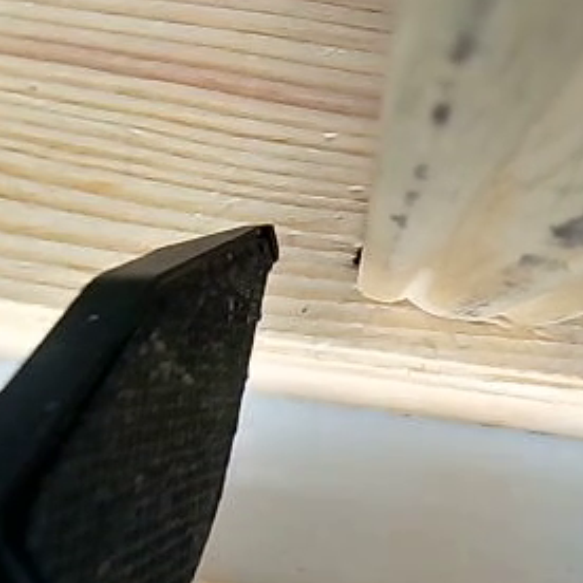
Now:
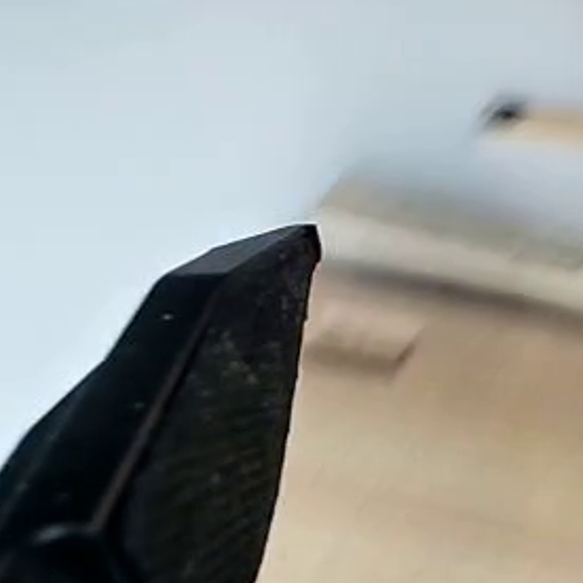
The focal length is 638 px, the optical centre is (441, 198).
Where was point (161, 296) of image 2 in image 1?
on the gripper
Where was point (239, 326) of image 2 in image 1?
on the gripper
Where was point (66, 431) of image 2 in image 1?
on the gripper
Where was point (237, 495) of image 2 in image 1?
on the gripper
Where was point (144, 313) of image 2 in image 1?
on the gripper
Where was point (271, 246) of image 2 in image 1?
on the gripper
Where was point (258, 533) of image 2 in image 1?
on the gripper
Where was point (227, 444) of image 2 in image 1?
on the gripper
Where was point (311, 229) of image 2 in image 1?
on the gripper
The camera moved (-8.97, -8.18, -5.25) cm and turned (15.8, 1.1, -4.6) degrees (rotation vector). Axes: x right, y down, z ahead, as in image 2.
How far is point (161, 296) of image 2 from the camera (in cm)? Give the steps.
In image 1: it moves with the camera, so can't triangulate
Depth by eye: about 6.9 cm
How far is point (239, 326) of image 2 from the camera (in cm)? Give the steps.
In image 1: it moves with the camera, so can't triangulate
Depth by eye: about 7.2 cm
